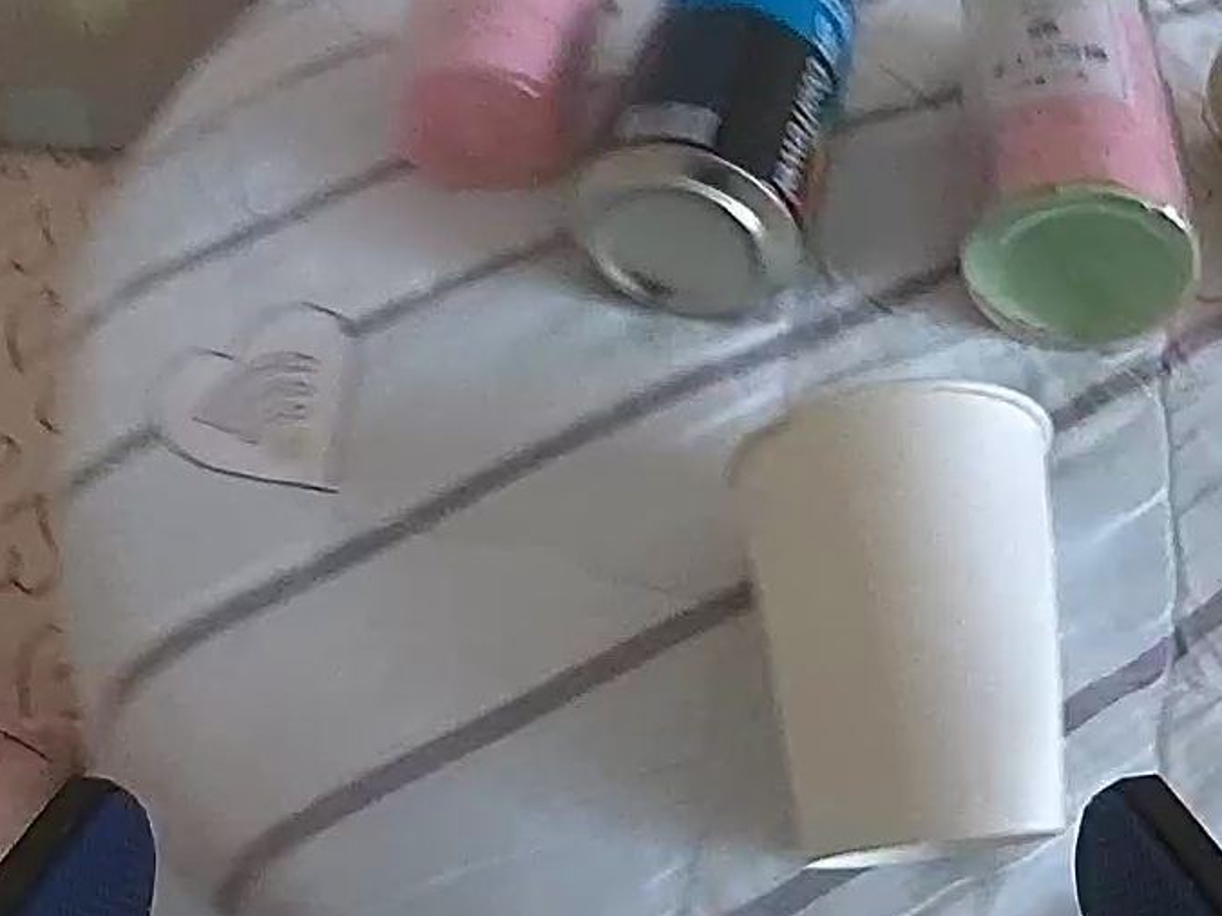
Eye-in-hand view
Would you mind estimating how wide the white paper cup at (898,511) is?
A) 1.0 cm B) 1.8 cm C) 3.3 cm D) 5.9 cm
D
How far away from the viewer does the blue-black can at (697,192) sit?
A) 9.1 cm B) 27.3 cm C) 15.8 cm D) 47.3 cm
B
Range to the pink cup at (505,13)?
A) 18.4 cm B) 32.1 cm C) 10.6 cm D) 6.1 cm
B
